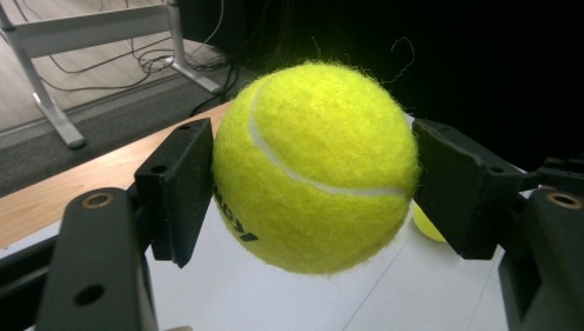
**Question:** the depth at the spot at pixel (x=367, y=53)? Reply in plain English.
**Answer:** The spot at pixel (x=367, y=53) has a depth from the camera of 1.32 meters.

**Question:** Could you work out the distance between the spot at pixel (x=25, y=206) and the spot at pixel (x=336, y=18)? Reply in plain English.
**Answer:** The spot at pixel (x=336, y=18) lies at a distance from the spot at pixel (x=25, y=206) of about 1.35 meters.

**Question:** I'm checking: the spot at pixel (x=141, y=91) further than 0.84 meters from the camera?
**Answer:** yes

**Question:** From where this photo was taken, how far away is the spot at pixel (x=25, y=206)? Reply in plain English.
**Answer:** Looking through the camera, the spot at pixel (x=25, y=206) is about 0.36 meters away.

